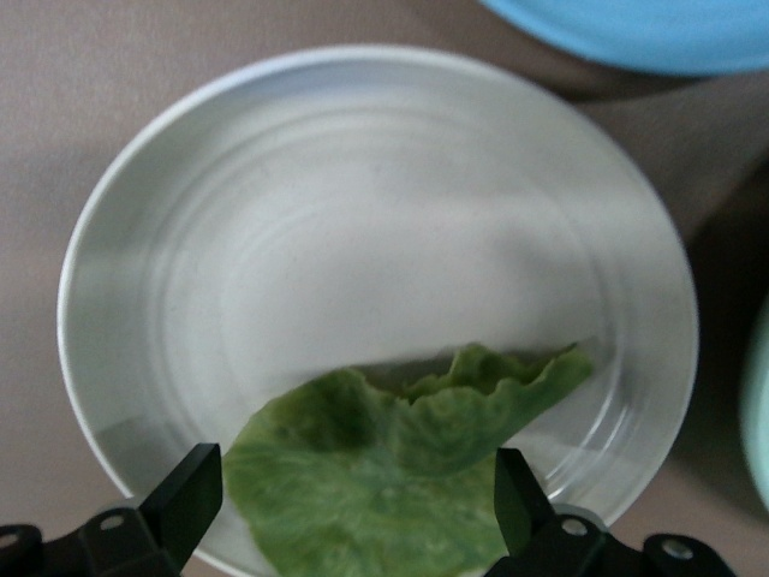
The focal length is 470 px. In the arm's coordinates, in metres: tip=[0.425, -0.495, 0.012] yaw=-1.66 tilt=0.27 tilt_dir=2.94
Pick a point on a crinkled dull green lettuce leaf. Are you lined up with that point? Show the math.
Crinkled dull green lettuce leaf: at (356, 480)
Going straight down, the gripper lands at: (360, 454)
Gap right in the picture ~ -0.002 m
Gap up in the picture ~ -0.013 m
Picture right, in the arm's axes = (cos(yaw), sin(yaw)) = (cos(-1.66), sin(-1.66)) = (-0.089, -0.996)
Picture up, in the arm's axes = (-sin(yaw), cos(yaw)) = (0.996, -0.089)
Move = gap right * picture right + gap up * picture up = -0.002 * (-0.089, -0.996) + (-0.013) * (0.996, -0.089) = (-0.013, 0.003) m
Target = tip + move = (0.425, -0.495) + (-0.013, 0.003) = (0.412, -0.492) m
Length of the move = sqrt((-0.013)**2 + 0.003**2) = 0.013 m
Lined up (within 0.02 m)? 0.013 < 0.02, so yes
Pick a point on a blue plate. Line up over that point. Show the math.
Blue plate: at (663, 36)
Going straight down, the gripper lands at: (360, 454)
Gap right in the picture ~ 0.082 m
Gap up in the picture ~ 0.135 m
Picture right, in the arm's axes = (cos(yaw), sin(yaw)) = (cos(-1.66), sin(-1.66)) = (-0.089, -0.996)
Picture up, in the arm's axes = (-sin(yaw), cos(yaw)) = (0.996, -0.089)
Move = gap right * picture right + gap up * picture up = 0.082 * (-0.089, -0.996) + 0.135 * (0.996, -0.089) = (0.127, -0.094) m
Target = tip + move = (0.425, -0.495) + (0.127, -0.094) = (0.552, -0.589) m
Length of the move = sqrt(0.127**2 + (-0.094)**2) = 0.158 m
Lined up before moving (within 0.02 m)? 0.158 >= 0.02, so no
